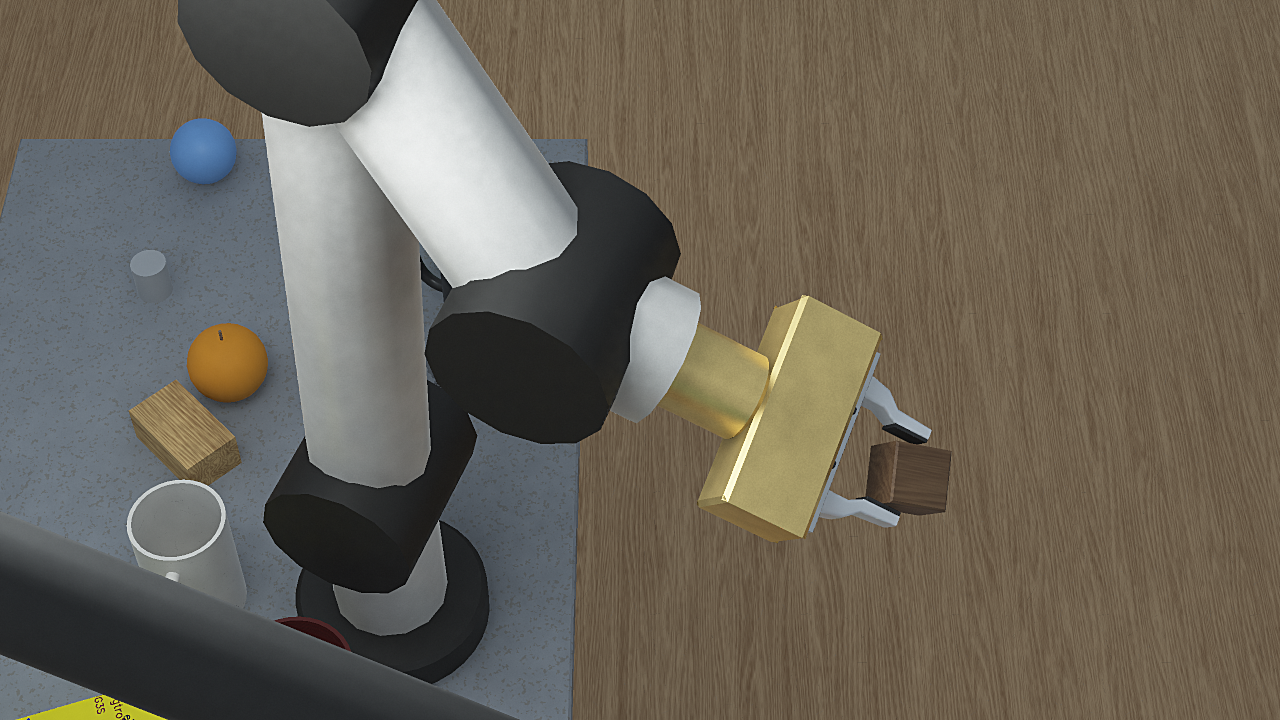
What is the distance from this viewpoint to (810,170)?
2988mm

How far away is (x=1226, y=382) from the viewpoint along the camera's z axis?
2.749 meters

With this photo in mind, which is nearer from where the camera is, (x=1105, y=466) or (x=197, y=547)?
(x=197, y=547)

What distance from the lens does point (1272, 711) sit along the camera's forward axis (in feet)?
8.038

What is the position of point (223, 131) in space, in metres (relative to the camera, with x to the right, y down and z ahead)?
(-0.358, -0.197, 1.852)

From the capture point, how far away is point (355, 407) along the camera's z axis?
1.336 meters

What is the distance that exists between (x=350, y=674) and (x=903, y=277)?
2061 mm

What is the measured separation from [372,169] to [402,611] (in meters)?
0.484

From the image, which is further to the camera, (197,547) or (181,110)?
(181,110)

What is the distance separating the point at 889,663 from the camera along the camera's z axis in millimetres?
2492

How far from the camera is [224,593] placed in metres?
1.567

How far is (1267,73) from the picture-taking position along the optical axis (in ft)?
10.183

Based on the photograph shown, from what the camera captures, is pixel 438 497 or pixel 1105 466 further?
pixel 1105 466

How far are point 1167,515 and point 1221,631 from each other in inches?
6.65

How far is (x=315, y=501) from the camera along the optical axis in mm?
1400

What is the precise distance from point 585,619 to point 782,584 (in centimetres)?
23.9

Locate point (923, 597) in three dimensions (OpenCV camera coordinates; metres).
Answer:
(0.336, 0.281, 2.549)
